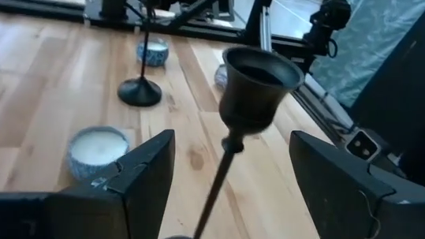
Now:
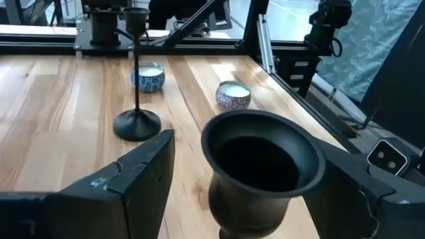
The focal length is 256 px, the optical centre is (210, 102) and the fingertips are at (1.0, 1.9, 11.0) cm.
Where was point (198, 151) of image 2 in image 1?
[195, 121]
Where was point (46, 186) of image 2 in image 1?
[54, 136]
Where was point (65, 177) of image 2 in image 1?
[72, 129]
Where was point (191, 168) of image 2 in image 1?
[187, 135]
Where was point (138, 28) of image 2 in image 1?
out of view
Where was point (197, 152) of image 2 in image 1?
[194, 122]
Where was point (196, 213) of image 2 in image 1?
[189, 173]
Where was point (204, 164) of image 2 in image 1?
[199, 134]
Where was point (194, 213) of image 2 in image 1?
[186, 171]
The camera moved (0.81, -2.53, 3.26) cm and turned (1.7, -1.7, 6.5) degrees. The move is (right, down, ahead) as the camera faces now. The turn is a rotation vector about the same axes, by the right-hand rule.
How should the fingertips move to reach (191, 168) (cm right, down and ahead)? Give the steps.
Same point in image 1: (187, 135)
Lens distortion: small
Corrected for the turn = (187, 135) rotated by (-1.7, 1.7, -6.5) degrees = (199, 145)
Disparity in y = 145 - 168 = -23 px
Pixels from centre = 145 - 102 = 43 px
Depth = (focal length * move down - pixels from centre * move ahead) / disparity = (256 * (-2.53) - 43 * 3.26) / (-23) = (-647.68 - 140.18) / (-23) = -787.86 / (-23) = 34.3 cm
Right of the camera = (x - centre x) * depth / focal length = (191 - 210) * 34.3 / 256 = -2.5 cm
Down from the camera = (y - centre y) * depth / focal length = (168 - 102) * 34.3 / 256 = 8.8 cm
From the fingertips = (right, down, depth) - fingertips = (-2.5, 8.8, 34.3) - (1.0, 1.9, 11.0) = (-3.5, 6.9, 23.3) cm
Between the fingers? no
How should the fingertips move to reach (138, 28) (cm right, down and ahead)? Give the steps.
Same point in image 1: out of view, so can't triangulate
Depth by eye: about 30.9 cm
Right of the camera = (x - centre x) * depth / focal length = (138 - 210) * 30.9 / 256 = -8.7 cm
Down from the camera = (y - centre y) * depth / focal length = (28 - 102) * 30.9 / 256 = -8.9 cm
From the fingertips = (right, down, depth) - fingertips = (-8.7, -8.9, 30.9) - (1.0, 1.9, 11.0) = (-9.7, -10.8, 19.9) cm
Between the fingers? no
